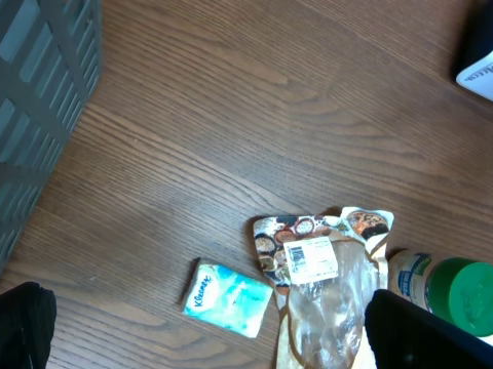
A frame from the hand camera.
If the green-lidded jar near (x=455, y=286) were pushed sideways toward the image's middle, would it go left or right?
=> Left
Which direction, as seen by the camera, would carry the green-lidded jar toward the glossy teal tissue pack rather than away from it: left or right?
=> Left
